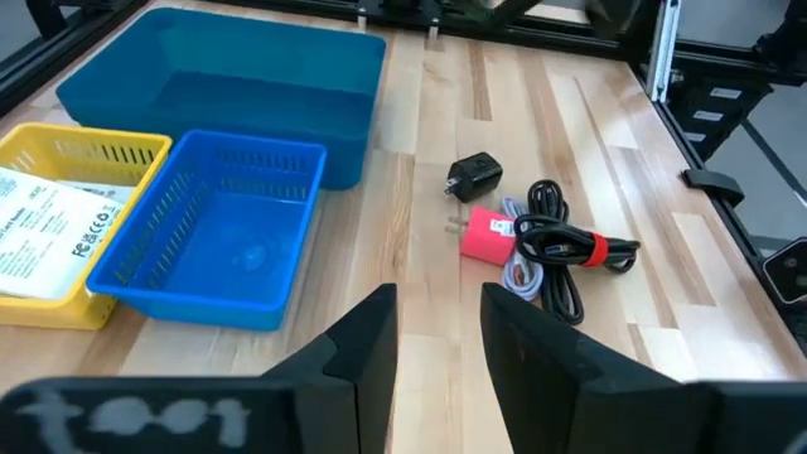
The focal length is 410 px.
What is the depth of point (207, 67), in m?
0.47
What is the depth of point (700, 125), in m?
0.71
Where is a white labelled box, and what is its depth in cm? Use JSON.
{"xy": [38, 233], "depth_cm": 25.2}
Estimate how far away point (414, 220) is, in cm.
36.7
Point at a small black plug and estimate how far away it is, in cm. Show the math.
Pixel: (476, 174)
Endpoints: (445, 189), (500, 165)
Size in the image = √((500 − 445)² + (189 − 165)²) = 60 px
True size ≈ 5.6 cm
Depth = focal length × true size ÷ size in the image = 410 × 5.6 ÷ 60 = 38.3 cm
